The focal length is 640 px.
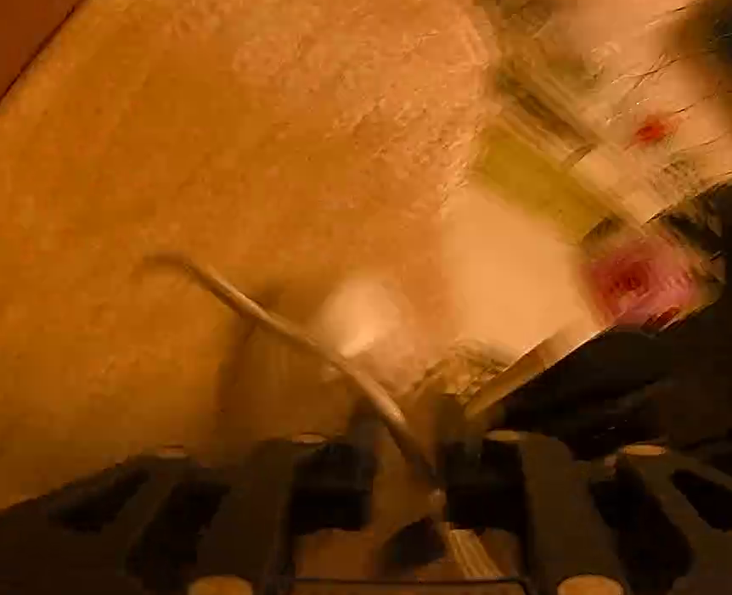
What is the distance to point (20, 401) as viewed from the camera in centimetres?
29.0

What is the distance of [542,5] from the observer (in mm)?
1641

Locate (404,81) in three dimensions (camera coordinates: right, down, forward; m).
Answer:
(0.044, -0.256, 0.719)

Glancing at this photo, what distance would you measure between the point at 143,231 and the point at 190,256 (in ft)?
0.124

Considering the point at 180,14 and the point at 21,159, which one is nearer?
the point at 21,159

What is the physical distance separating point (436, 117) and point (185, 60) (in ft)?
1.071

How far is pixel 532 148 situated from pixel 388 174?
4.356 feet

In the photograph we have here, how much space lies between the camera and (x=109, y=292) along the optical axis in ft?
1.199

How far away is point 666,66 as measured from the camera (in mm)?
1986

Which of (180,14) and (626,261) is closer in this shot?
(180,14)

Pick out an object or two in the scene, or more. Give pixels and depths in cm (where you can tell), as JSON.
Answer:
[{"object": "white shoelace", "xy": [274, 317]}, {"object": "beige fleecy cover", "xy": [274, 47], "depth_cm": 63.9}]

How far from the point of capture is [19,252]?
1.103 ft

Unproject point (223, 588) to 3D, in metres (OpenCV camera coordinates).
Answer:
(-0.016, 0.032, 0.064)

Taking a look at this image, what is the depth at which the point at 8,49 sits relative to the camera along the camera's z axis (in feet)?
1.240

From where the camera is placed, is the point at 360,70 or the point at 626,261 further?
the point at 626,261

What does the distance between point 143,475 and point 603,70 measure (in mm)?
2193

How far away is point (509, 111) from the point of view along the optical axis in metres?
1.771

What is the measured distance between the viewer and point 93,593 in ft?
0.199
